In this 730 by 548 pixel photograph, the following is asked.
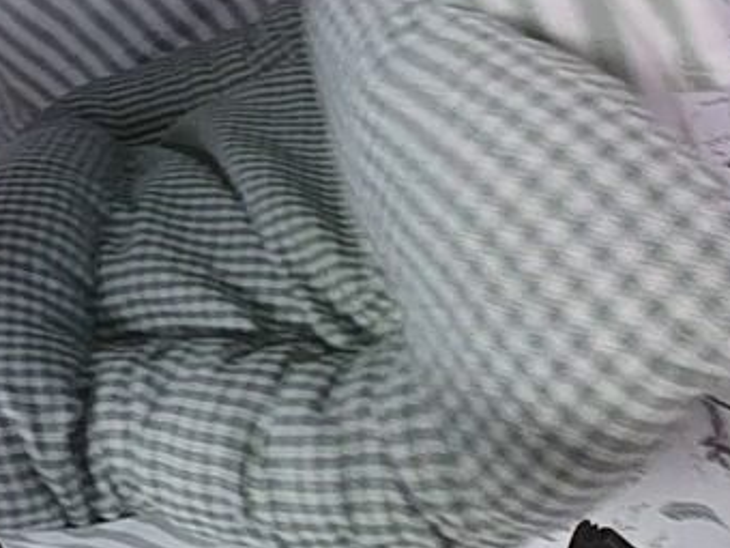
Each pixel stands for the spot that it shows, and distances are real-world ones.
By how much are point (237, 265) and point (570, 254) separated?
0.539 feet

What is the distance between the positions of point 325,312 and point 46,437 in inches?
4.02

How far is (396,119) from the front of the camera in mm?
162

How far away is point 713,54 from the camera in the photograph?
0.15 m

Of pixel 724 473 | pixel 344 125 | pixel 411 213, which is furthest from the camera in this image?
pixel 724 473

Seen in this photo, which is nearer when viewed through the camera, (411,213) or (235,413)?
(411,213)

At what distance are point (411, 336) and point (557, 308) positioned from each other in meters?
0.04

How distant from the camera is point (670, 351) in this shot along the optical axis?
0.368 feet

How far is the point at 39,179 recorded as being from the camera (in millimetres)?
276

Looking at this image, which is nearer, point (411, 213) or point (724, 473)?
point (411, 213)

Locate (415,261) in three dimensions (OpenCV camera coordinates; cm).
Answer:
(1.1, -0.3, 15.7)

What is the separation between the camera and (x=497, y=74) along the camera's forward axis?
5.72 inches

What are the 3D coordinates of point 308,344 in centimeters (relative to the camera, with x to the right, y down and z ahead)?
(-1.9, 2.3, 24.0)

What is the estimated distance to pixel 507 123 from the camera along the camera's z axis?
0.14 m

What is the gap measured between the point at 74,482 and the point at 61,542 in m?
0.03

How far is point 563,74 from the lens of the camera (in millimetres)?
139

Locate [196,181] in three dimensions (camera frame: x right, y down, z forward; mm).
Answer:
(-69, -37, 292)

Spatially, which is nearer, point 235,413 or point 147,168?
point 235,413

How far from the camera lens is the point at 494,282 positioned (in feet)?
0.45

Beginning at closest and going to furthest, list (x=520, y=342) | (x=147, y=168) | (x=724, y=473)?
(x=520, y=342) → (x=724, y=473) → (x=147, y=168)

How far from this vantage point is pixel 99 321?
0.871 ft

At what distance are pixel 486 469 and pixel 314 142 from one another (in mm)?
182

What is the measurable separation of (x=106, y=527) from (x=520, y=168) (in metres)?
0.19
